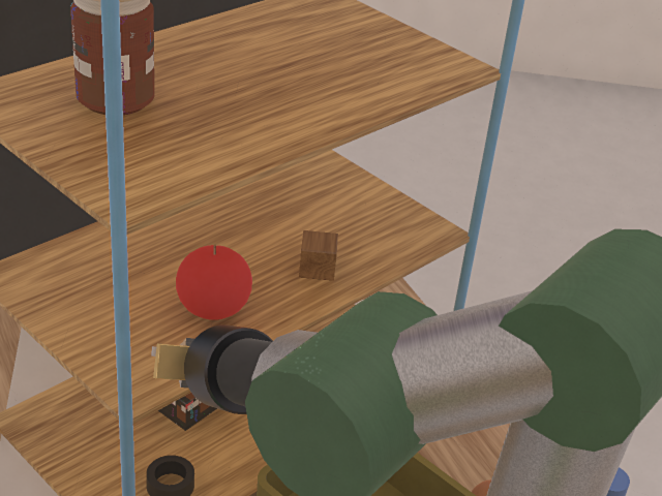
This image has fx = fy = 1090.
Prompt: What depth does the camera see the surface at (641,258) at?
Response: Judging by eye, the surface at (641,258) is 0.570m from the camera.

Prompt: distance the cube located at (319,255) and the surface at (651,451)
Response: A straight line from the cube located at (319,255) to the surface at (651,451) would be 1.402m long.

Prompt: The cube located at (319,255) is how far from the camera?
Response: The picture puts the cube located at (319,255) at a depth of 1.075m.

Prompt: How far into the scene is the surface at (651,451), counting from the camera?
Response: The picture puts the surface at (651,451) at a depth of 2.238m.

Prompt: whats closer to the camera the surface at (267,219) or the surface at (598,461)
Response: When the surface at (267,219) and the surface at (598,461) are compared by distance to the camera, the closer is the surface at (598,461).

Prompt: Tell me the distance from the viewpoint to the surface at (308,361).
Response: From the viewpoint of this photo, the surface at (308,361) is 0.561m away.

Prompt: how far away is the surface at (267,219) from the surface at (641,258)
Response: The vector from the surface at (641,258) to the surface at (267,219) has a length of 0.645m.

